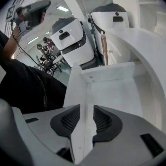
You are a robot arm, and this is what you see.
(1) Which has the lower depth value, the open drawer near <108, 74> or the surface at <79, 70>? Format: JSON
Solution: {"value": "open drawer near <108, 74>"}
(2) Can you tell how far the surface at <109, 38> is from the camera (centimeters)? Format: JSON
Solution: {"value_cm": 23.2}
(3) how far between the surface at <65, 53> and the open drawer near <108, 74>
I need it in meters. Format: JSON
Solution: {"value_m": 0.896}
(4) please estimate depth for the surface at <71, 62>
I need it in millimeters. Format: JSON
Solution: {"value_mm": 964}
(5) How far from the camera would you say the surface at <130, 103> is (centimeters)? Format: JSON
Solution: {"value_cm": 12.4}
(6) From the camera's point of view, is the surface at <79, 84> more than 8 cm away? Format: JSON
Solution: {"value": true}
